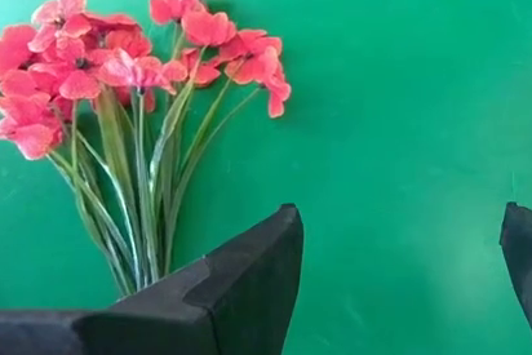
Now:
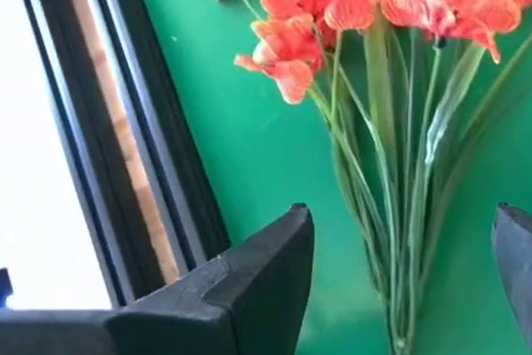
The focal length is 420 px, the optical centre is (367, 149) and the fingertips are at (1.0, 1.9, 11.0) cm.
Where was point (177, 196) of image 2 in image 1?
out of view
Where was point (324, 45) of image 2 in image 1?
[63, 120]
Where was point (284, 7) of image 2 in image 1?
[23, 91]
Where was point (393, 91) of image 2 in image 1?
[124, 143]
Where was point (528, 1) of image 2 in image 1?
[212, 78]
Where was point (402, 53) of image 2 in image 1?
[129, 119]
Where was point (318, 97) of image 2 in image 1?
[59, 163]
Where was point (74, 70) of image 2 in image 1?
out of view
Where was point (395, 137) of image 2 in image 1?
[130, 175]
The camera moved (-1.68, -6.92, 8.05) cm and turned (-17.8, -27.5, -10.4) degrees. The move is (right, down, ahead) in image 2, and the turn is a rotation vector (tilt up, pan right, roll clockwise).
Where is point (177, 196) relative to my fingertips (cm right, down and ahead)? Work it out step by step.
Same point in image 1: out of view, so can't triangulate
Estimated depth ≈ 20.3 cm
Right of the camera = (x - centre x) × depth / focal length = (177 - 367) × 20.3 / 420 = -9.2 cm
Down from the camera = (y - centre y) × depth / focal length = (196 - 149) × 20.3 / 420 = 2.3 cm
From the fingertips = (right, down, depth) - fingertips = (-9.2, 2.3, 20.3) - (1.0, 1.9, 11.0) = (-10.2, 0.4, 9.3) cm
Between the fingers? no
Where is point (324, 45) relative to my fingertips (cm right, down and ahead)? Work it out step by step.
Same point in image 1: (63, 120)
Lens distortion: small
Without the rotation = (63, 120) rotated by (17.8, 27.5, 10.4) degrees = (313, -34)
Disparity in y = -34 - 45 = -79 px
Pixels from centre = -34 - 149 = -183 px
Depth = (focal length × move down - pixels from centre × move ahead) / disparity = (420 × (-6.92) - (-183) × 8.05) / (-79) = (-2906.4 - (-1473.15)) / (-79) = -1433.25 / (-79) = 18.1 cm
Right of the camera = (x - centre x) × depth / focal length = (324 - 367) × 18.1 / 420 = -1.9 cm
Down from the camera = (y - centre y) × depth / focal length = (45 - 149) × 18.1 / 420 = -4.5 cm
From the fingertips = (right, down, depth) - fingertips = (-1.9, -4.5, 18.1) - (1.0, 1.9, 11.0) = (-2.9, -6.4, 7.1) cm
Between the fingers? no
